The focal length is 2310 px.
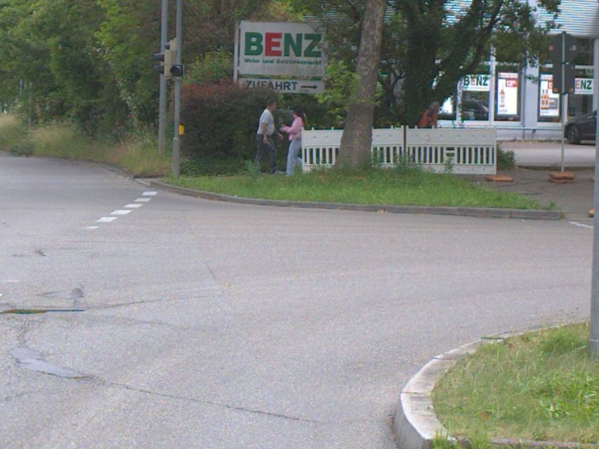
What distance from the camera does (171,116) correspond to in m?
61.0

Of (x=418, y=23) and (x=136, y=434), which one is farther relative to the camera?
(x=418, y=23)

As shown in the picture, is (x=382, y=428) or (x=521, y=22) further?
(x=521, y=22)

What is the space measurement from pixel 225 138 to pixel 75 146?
81.3 feet

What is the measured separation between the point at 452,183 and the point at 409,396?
101 feet

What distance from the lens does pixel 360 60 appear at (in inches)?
2041

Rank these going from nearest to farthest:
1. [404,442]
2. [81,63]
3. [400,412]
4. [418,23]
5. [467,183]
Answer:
[404,442]
[400,412]
[467,183]
[418,23]
[81,63]

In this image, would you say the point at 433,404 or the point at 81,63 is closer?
the point at 433,404

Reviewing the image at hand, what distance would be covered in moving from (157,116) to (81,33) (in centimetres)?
1069

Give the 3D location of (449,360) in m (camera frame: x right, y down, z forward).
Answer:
(0.93, 0.84, 14.54)

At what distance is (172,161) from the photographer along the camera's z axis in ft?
175

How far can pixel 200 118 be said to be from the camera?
52485 mm

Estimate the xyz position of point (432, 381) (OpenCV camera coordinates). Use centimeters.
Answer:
(69, 81, 1220)

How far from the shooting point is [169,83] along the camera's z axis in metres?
57.9

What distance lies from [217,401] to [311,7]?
132 ft

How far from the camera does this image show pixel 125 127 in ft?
239

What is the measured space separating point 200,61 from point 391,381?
37278 mm

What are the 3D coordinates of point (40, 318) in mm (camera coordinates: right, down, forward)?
(-1906, 689, 17045)

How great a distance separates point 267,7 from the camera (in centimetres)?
5151

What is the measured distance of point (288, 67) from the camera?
178 feet

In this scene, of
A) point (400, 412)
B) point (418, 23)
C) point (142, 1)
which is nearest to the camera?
point (400, 412)

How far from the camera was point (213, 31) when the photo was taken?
56970mm

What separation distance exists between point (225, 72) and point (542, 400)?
43249 mm
